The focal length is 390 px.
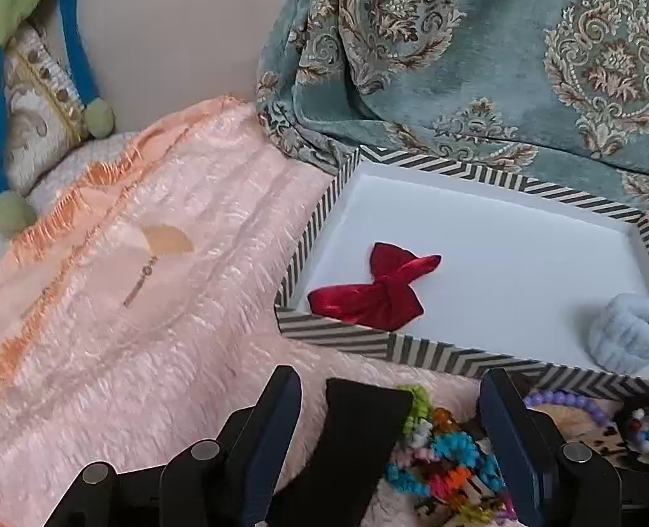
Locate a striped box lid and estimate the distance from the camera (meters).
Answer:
(369, 342), 0.246 meters

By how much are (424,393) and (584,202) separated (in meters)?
0.285

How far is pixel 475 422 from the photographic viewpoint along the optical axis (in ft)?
0.644

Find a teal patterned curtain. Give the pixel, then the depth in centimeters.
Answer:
[553, 27], 36.7 centimeters

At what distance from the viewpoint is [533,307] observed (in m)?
0.283

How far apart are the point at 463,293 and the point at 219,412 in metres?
0.204

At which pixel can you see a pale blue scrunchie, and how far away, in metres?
(633,338), 0.212 metres

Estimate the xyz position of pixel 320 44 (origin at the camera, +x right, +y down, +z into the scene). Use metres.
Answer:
(-0.015, -0.268, 0.431)

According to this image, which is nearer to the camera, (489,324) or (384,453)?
(384,453)

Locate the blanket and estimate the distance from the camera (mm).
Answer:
[139,313], 308 mm

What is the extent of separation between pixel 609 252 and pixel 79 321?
0.510 meters

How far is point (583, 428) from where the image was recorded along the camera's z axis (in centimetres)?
20.7

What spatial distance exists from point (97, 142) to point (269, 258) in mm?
545

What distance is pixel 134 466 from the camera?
0.200 meters

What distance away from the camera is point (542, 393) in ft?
0.742

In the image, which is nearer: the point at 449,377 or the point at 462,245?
the point at 449,377

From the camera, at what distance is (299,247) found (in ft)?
0.963

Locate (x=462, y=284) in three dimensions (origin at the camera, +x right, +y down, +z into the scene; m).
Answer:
(0.111, 0.017, 0.304)

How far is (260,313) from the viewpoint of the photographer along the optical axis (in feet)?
0.948

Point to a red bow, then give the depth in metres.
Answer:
[375, 291], 0.276 metres

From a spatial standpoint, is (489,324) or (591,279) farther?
(591,279)

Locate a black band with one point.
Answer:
(340, 478)

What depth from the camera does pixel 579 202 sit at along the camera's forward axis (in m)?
0.351
